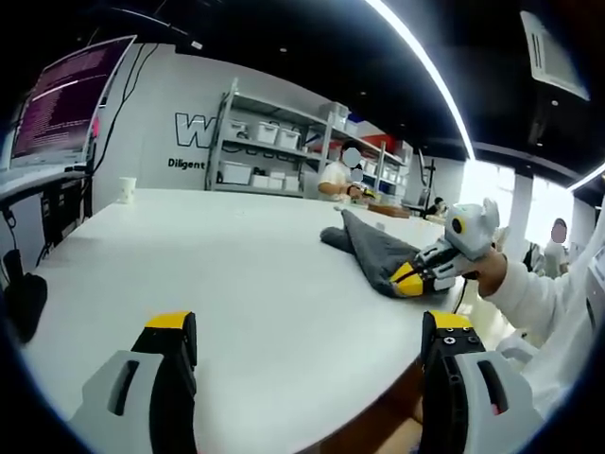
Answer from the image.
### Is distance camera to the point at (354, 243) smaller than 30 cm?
no

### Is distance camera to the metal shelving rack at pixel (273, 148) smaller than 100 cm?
no

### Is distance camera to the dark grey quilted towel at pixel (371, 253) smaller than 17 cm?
no

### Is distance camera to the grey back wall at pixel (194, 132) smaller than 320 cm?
yes

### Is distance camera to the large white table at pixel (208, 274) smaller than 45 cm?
yes

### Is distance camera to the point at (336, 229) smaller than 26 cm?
no

